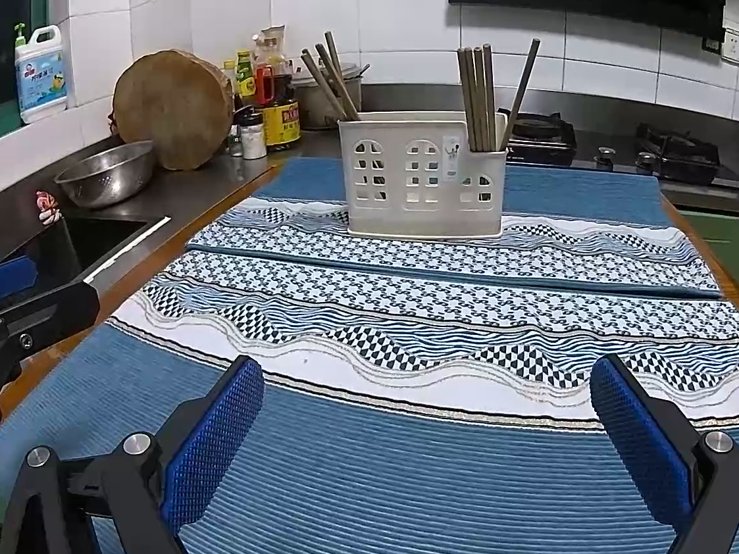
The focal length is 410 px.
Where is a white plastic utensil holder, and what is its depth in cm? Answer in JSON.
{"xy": [416, 179], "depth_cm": 46.2}
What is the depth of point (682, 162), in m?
0.88
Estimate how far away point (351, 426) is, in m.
0.26
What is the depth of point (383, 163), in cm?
45.3
